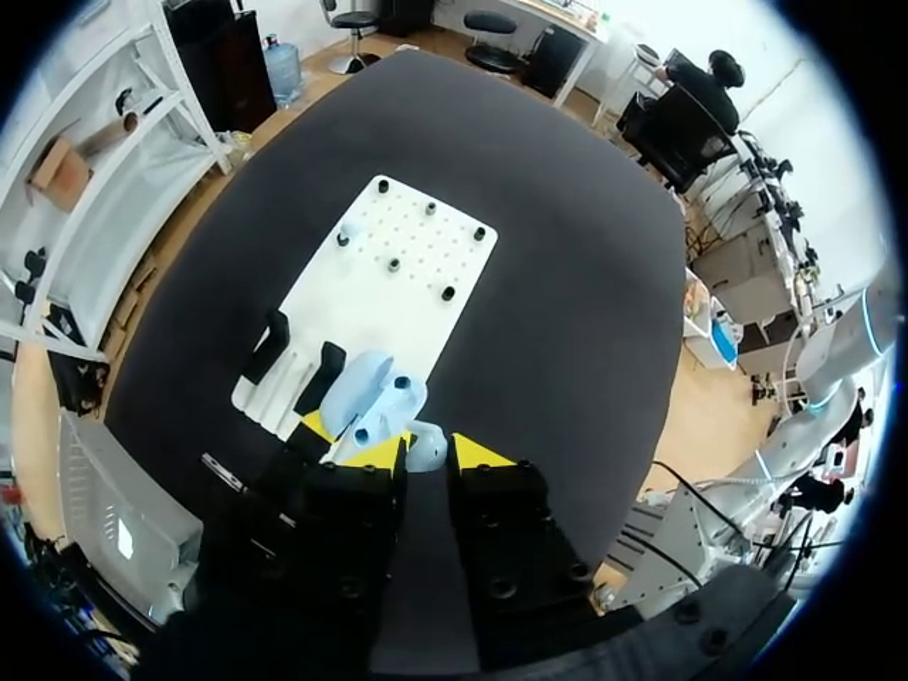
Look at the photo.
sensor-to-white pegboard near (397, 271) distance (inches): 11.5
